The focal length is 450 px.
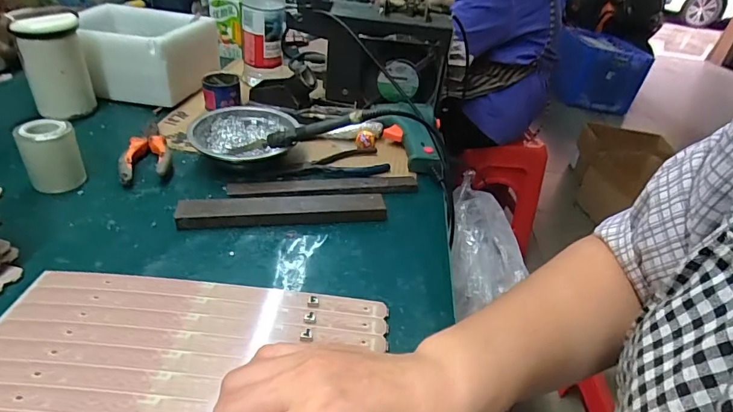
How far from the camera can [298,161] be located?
55.3 centimetres

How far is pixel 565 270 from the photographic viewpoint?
336mm

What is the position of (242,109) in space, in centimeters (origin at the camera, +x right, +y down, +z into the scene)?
(-15.9, -12.3, 57.1)

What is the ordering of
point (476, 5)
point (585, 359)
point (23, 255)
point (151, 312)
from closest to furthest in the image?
point (585, 359)
point (151, 312)
point (23, 255)
point (476, 5)

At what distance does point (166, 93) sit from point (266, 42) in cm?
16.8

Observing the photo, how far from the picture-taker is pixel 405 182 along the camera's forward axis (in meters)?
0.54

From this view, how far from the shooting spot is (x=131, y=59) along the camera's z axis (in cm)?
58.9

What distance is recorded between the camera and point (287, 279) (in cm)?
38.5

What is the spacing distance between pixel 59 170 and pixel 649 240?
0.53 meters

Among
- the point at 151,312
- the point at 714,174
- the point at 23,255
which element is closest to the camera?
the point at 714,174

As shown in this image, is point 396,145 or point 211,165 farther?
point 396,145

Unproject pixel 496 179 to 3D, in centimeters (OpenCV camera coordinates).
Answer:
(41.5, -8.6, 142.6)

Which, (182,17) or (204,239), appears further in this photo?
(182,17)

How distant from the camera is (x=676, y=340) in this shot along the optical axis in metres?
0.20

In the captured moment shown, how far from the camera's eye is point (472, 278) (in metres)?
0.68

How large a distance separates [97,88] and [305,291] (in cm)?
46.5

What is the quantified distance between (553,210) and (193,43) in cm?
184.5

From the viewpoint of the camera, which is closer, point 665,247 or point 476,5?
point 665,247

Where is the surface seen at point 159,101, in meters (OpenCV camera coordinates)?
(-0.296, -0.149, 0.637)

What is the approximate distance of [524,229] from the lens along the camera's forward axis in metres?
1.55

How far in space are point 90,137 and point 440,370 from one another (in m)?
0.53

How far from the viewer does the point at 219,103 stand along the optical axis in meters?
0.62

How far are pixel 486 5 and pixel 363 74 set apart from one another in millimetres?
658
